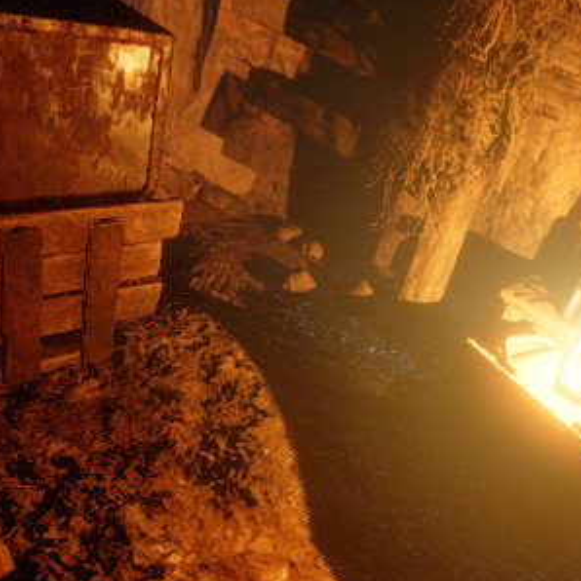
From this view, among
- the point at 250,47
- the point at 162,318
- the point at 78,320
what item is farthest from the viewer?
the point at 250,47

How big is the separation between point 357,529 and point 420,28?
3068mm

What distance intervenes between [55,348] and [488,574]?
2.38 meters

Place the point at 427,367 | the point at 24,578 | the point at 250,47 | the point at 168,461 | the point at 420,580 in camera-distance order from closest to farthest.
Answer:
the point at 24,578 → the point at 420,580 → the point at 168,461 → the point at 427,367 → the point at 250,47

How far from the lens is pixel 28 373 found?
3.04 meters

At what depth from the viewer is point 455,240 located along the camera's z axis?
404cm

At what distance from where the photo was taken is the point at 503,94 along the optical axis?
3412mm

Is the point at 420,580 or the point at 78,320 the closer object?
the point at 420,580

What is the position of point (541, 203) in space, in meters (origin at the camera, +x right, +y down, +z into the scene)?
(1.69, -0.56, 4.21)

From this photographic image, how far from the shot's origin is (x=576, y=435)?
8.83 feet

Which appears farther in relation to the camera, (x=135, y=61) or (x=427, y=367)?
(x=427, y=367)

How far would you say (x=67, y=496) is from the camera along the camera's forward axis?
2473mm

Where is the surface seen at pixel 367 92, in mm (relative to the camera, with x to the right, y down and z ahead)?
(601, -1402, 4956)

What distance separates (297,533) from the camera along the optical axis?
264 cm

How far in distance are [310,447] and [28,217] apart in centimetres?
156

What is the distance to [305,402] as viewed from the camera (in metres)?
3.28

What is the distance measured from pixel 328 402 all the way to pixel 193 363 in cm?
74

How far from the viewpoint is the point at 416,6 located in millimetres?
4564

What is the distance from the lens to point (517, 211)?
4396 mm

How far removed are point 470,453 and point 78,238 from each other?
2.19 metres

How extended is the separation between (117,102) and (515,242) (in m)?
2.83

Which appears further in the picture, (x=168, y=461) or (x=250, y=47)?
(x=250, y=47)

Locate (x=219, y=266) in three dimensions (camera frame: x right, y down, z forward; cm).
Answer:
(-47, -13, 458)
